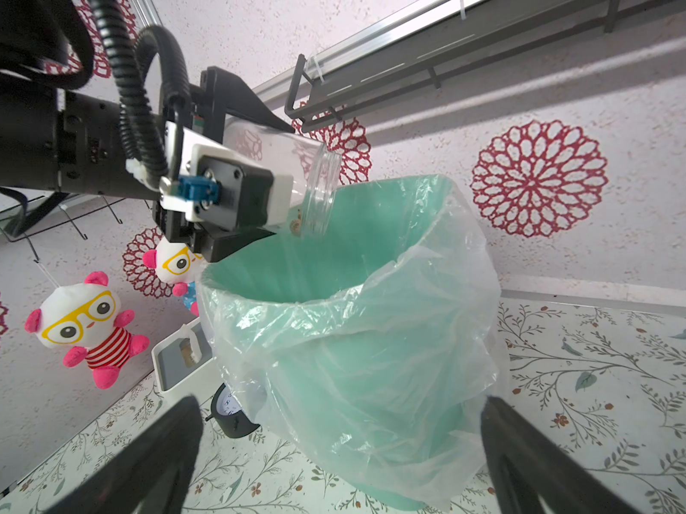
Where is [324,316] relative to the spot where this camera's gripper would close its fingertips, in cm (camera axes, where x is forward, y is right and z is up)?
(5.9, -1.1, 1.9)

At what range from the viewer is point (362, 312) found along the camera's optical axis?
0.153 m

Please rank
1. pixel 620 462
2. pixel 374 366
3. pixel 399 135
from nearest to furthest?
pixel 374 366
pixel 620 462
pixel 399 135

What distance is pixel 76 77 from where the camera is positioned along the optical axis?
0.150 meters

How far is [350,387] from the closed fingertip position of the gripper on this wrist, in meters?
0.093

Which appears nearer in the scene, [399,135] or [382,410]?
[382,410]

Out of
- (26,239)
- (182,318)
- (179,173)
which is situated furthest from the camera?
(182,318)

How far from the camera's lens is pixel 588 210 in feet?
1.349

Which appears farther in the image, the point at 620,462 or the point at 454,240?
the point at 620,462

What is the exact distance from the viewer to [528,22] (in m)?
0.268

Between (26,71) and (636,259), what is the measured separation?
2.097ft

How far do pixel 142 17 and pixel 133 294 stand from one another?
1.984 feet

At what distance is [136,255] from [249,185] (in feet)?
2.325

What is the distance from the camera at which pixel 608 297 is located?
1.443ft

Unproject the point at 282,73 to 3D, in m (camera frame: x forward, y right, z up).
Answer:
(0.526, -0.113, 0.317)

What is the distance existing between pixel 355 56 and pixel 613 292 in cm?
51.7

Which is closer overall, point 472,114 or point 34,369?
point 472,114

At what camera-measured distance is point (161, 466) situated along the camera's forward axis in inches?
3.01

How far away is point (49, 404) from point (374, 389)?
75.7cm

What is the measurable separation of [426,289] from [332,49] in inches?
17.28

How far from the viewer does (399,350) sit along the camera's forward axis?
6.84 inches

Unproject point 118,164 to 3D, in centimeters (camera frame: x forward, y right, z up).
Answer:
(17.0, -13.4, 5.1)

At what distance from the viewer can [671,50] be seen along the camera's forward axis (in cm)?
30.3

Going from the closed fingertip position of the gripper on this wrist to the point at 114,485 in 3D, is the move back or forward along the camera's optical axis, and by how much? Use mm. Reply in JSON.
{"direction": "back", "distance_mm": 34}

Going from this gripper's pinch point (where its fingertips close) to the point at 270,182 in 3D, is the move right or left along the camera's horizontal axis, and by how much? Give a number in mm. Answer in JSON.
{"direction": "left", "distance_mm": 38}

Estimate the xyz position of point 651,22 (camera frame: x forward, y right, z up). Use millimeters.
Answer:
(300, 326, 231)

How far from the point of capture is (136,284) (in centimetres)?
68.6
